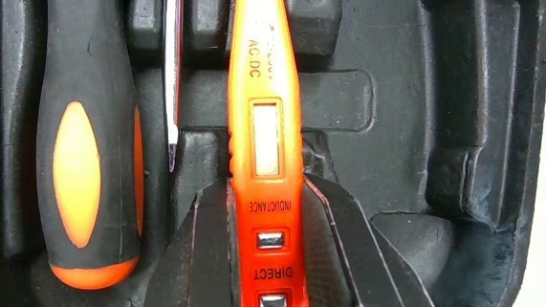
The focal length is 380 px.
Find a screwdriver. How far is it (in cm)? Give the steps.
Location: (88, 131)
Opposite edges: (39, 116), (138, 115)
Size in the image = sqrt((138 - 39)**2 + (116 - 115)**2) = 99 px
Real size ~ 2.3 cm
Distance from the camera = focal length * real size / size in the image = 380 * 2.3 / 99 = 8.8 cm
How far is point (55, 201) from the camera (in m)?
0.09
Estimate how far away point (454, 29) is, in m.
0.10
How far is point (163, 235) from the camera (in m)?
0.10
